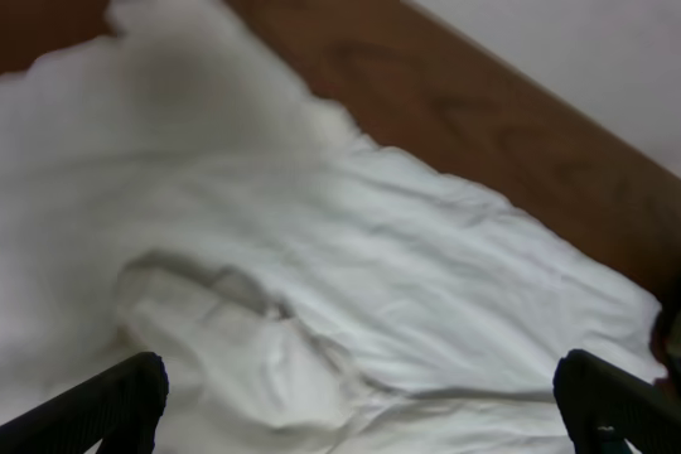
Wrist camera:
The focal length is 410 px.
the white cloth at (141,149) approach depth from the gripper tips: 0.176 m
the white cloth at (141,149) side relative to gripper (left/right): left
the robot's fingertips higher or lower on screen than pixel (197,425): higher
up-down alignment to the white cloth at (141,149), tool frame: up: 0.005 m
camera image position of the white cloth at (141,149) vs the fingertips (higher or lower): higher
